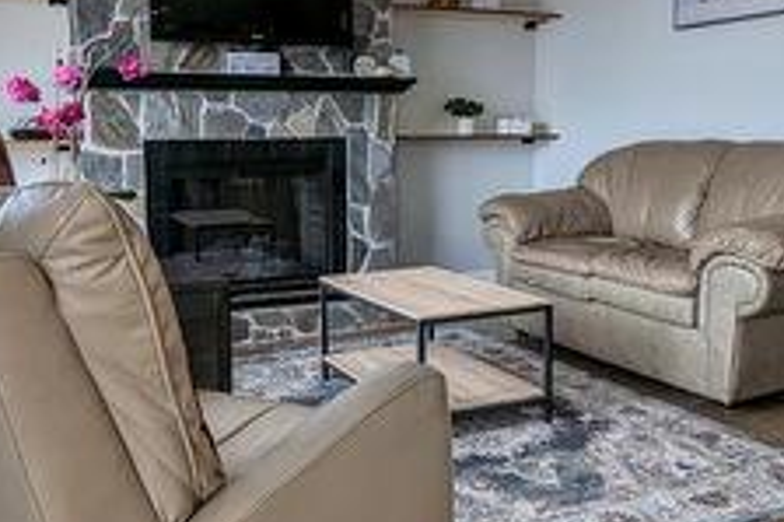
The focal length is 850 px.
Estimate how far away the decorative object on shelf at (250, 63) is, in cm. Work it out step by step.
Opposite edges: (225, 62), (283, 64)
Physical span ≈ 29.3 cm
Apparent span = √((283 − 225)² + (64 − 62)²) = 58 px
Depth = focal length × physical span / apparent span = 850 × 29.3 / 58 = 429.4 cm
